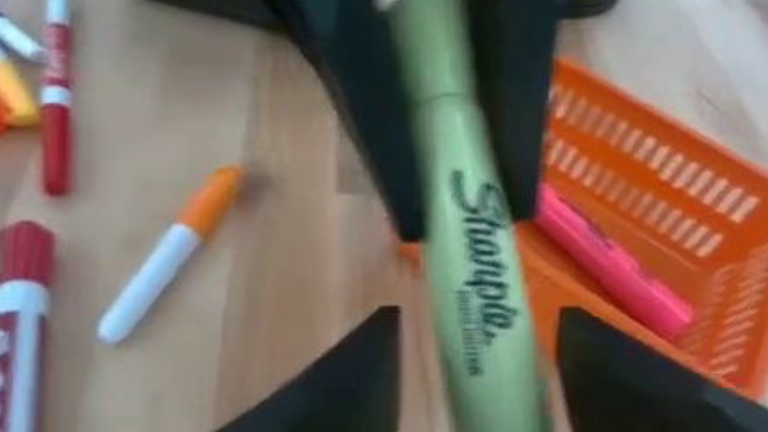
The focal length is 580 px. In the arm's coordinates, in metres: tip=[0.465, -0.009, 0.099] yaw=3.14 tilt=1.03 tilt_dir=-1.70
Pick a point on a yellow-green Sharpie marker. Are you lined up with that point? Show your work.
Yellow-green Sharpie marker: pixel (484, 322)
Going straight down, the gripper lands at: (480, 324)
Gap right in the picture: about -0.004 m
Gap up in the picture: about -0.007 m
Picture right, in the arm's axes = (cos(yaw), sin(yaw)) = (cos(3.14), sin(3.14)) = (-1.000, 0.002)
Picture up, in the arm's axes = (-sin(yaw), cos(yaw)) = (-0.002, -1.000)
Move = gap right * picture right + gap up * picture up = -0.004 * (-1.000, 0.002) + (-0.007) * (-0.002, -1.000) = (0.004, 0.007) m
Goal = tip + move = (0.465, -0.009) + (0.004, 0.007) = (0.469, -0.002) m
Length of the move = sqrt(0.004^2 + 0.007^2) = 0.008 m
Lined up (within 0.02 m)? 0.008 < 0.02, so yes
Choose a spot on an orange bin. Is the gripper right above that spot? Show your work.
Orange bin: pixel (710, 221)
Going straight down, the gripper lands at: (480, 324)
Gap right in the picture: about 0.138 m
Gap up in the picture: about 0.110 m
Picture right, in the arm's axes = (cos(yaw), sin(yaw)) = (cos(3.14), sin(3.14)) = (-1.000, 0.002)
Picture up, in the arm's axes = (-sin(yaw), cos(yaw)) = (-0.002, -1.000)
Move = gap right * picture right + gap up * picture up = 0.138 * (-1.000, 0.002) + 0.110 * (-0.002, -1.000) = (-0.138, -0.110) m
Goal = tip + move = (0.465, -0.009) + (-0.138, -0.110) = (0.327, -0.119) m
Length of the move = sqrt((-0.138)^2 + (-0.110)^2) = 0.176 m
Lined up (within 0.02 m)? 0.176 >= 0.02, so no
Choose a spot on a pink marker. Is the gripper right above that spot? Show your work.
Pink marker: pixel (655, 304)
Going straight down, the gripper lands at: (480, 324)
Gap right in the picture: about 0.109 m
Gap up in the picture: about 0.072 m
Picture right, in the arm's axes = (cos(yaw), sin(yaw)) = (cos(3.14), sin(3.14)) = (-1.000, 0.002)
Picture up, in the arm's axes = (-sin(yaw), cos(yaw)) = (-0.002, -1.000)
Move = gap right * picture right + gap up * picture up = 0.109 * (-1.000, 0.002) + 0.072 * (-0.002, -1.000) = (-0.109, -0.072) m
Goal = tip + move = (0.465, -0.009) + (-0.109, -0.072) = (0.356, -0.081) m
Length of the move = sqrt((-0.109)^2 + (-0.072)^2) = 0.131 m
Lined up (within 0.02 m)? 0.131 >= 0.02, so no
